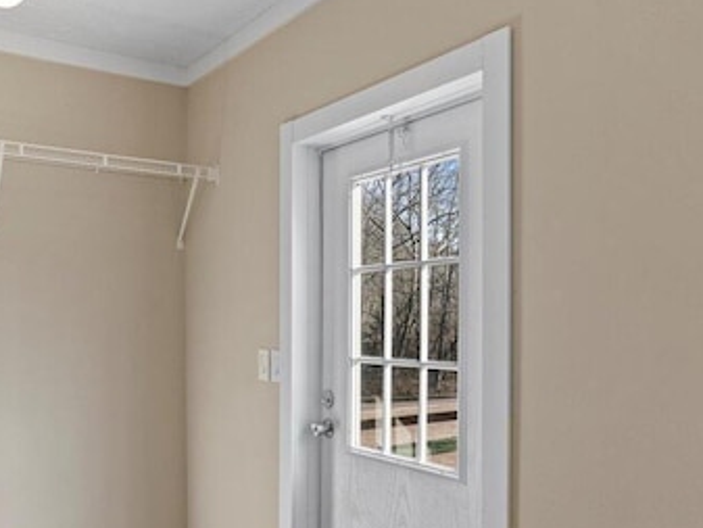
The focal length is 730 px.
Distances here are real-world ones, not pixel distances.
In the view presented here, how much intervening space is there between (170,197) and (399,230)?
139 centimetres

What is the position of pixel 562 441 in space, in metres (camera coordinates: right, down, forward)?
(0.47, 0.40, 1.62)

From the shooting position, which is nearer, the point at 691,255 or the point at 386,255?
the point at 691,255

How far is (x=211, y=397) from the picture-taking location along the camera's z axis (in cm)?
306

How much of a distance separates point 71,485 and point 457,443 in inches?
69.7

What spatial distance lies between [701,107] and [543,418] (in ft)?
2.36

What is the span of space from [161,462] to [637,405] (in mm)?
2278

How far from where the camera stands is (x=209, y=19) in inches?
111

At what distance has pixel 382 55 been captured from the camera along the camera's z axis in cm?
221

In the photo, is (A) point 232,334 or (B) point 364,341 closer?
(B) point 364,341

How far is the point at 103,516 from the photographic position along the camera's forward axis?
117 inches

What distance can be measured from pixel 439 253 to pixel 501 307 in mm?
411

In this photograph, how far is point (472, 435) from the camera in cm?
196

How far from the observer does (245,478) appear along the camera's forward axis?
2801 mm

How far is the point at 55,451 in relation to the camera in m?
2.88

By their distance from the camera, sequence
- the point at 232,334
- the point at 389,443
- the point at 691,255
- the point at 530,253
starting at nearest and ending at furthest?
the point at 691,255 → the point at 530,253 → the point at 389,443 → the point at 232,334

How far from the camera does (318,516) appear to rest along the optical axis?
250 centimetres

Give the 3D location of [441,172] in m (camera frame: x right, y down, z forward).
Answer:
(0.25, -0.26, 2.13)

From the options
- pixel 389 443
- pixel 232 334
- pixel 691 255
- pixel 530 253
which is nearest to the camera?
pixel 691 255

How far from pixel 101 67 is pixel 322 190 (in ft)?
4.04

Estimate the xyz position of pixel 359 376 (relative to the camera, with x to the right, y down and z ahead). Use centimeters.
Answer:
(3, 38, 240)

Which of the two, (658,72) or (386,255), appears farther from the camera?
(386,255)

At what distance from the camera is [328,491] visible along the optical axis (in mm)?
2490
